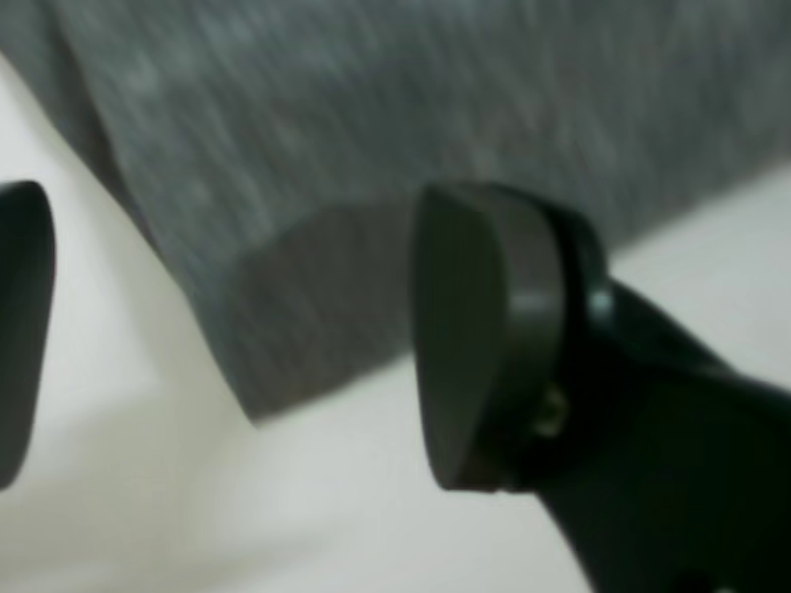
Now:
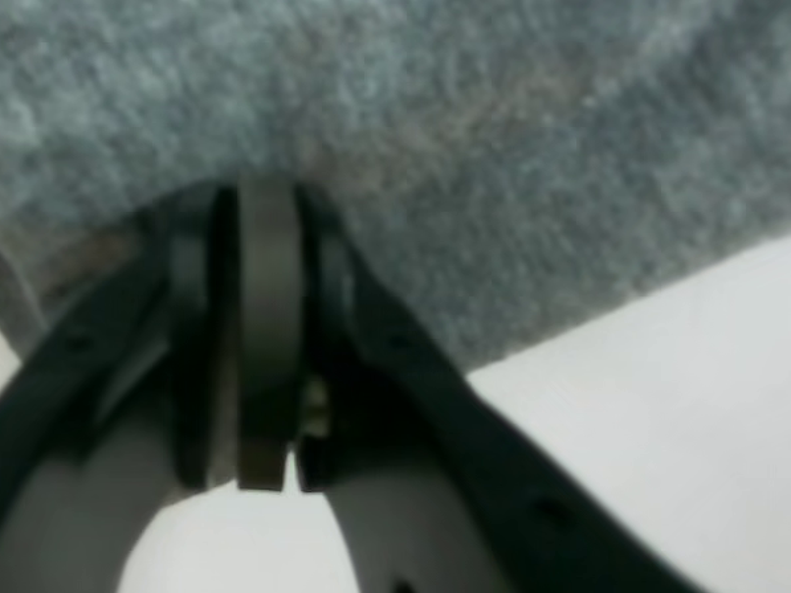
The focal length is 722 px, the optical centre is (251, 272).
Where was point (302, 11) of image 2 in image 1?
out of view
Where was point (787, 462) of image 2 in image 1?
out of view
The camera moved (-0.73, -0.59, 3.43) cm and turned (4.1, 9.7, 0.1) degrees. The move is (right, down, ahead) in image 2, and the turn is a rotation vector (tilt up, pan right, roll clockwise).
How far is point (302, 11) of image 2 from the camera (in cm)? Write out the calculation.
Match in image 1: out of view, so can't triangulate
Estimated depth ≈ 10.9 cm
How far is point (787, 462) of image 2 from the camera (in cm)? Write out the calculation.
Match in image 1: out of view, so can't triangulate
Estimated depth ≈ 13.2 cm
